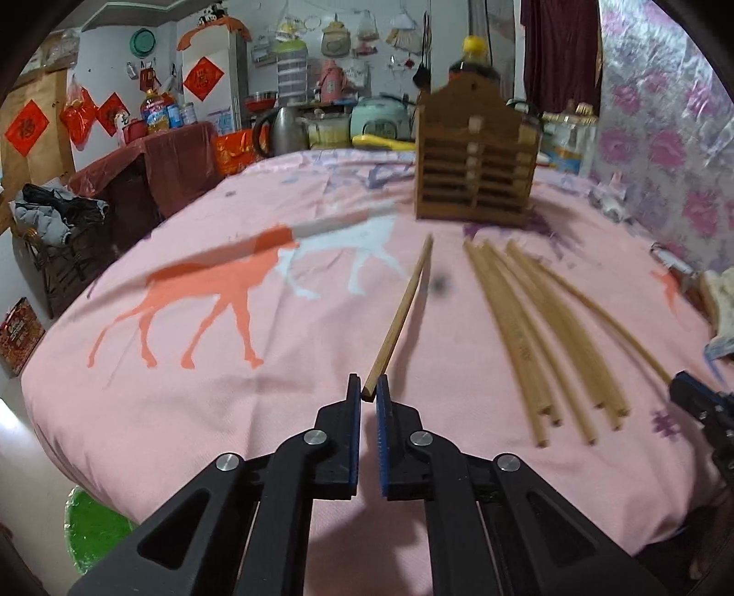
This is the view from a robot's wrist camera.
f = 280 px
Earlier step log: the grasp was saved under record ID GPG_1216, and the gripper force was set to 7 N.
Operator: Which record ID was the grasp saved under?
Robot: The grasp was saved under record ID GPG_1216.
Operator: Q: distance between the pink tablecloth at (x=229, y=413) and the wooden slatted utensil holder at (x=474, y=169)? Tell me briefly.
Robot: roughly 32.4 cm
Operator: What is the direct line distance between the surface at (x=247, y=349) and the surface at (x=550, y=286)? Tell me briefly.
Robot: It's about 25.1 cm.
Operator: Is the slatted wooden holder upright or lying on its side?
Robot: Upright
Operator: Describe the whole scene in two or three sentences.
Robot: A gripper with dark jaws reaches over a table covered by a pink cloth with animal shapes on it, with its tips at the end of a thin wooden stick. More sticks lie to the right, and a brown slatted wooden holder stands towards the back. Behind the table is a cluttered room with kitchen items, red diamond-shaped decorations and a floral curtain or covering.
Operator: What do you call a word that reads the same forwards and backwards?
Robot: A word that reads the same in both directions is called a palindrome.
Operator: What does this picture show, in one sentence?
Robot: It shows a gripper at the end of a wooden stick above a cloth-covered table, with more sticks and a slatted wooden holder nearby.
